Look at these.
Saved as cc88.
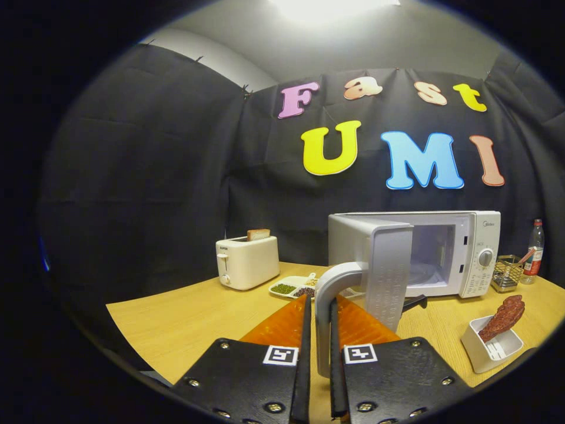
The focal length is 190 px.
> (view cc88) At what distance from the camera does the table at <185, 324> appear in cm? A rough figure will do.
30 cm
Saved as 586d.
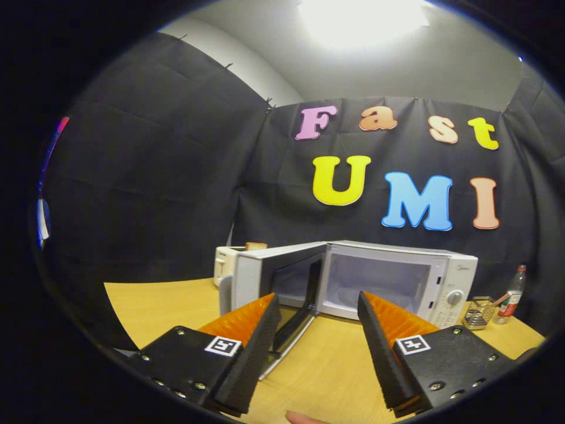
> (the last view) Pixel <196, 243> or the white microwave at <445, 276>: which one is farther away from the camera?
pixel <196, 243>
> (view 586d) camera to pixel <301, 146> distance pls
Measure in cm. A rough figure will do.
112 cm
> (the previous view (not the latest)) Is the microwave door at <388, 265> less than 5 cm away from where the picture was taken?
no
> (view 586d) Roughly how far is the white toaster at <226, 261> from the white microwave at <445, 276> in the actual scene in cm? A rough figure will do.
60 cm
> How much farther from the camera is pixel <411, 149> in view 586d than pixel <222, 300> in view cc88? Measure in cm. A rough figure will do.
34 cm
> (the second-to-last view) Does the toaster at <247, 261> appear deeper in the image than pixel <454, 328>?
yes
